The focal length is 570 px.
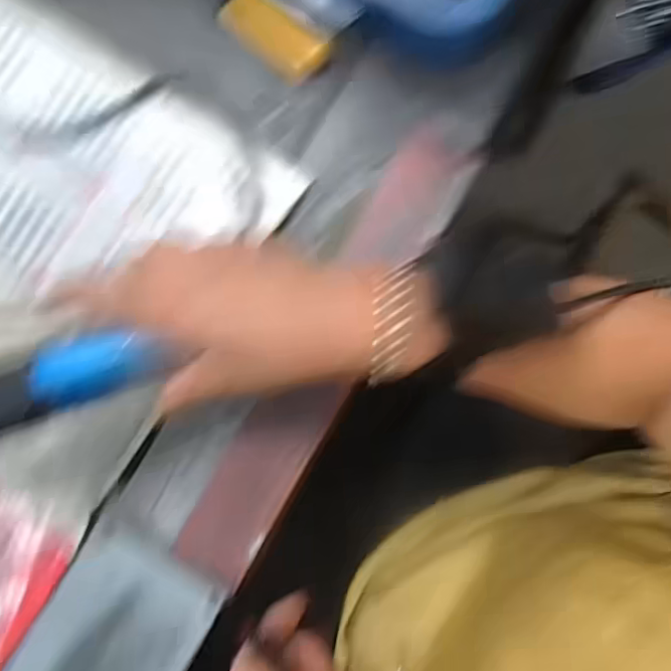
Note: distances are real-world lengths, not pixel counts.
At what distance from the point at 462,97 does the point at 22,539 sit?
397mm

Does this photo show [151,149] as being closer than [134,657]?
No

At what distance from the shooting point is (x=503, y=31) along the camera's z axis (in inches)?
14.98

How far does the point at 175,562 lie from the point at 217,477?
0.058 m

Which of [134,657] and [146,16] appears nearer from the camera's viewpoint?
[134,657]

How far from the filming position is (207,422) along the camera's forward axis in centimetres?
38.1

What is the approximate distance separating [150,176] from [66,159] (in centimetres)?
5.2

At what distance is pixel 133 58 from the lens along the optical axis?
16.49 inches

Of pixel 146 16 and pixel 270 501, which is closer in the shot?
pixel 270 501

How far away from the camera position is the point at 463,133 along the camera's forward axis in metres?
0.380

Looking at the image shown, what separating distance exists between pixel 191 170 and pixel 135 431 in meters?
0.170

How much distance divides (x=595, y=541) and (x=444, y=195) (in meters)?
0.230

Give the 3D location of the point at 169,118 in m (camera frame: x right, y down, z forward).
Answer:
(-0.100, -0.136, 0.407)

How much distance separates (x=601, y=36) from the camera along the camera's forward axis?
94.9cm

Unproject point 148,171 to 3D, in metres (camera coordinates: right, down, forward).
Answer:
(-0.114, -0.102, 0.410)

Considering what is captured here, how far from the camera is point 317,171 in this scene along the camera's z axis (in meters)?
0.391

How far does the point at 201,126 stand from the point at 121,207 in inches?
2.88

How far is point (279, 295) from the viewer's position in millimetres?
282

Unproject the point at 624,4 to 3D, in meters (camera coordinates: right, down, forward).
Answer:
(0.487, -0.548, 0.942)

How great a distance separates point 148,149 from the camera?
40.9 centimetres

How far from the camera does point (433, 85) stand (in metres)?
0.387
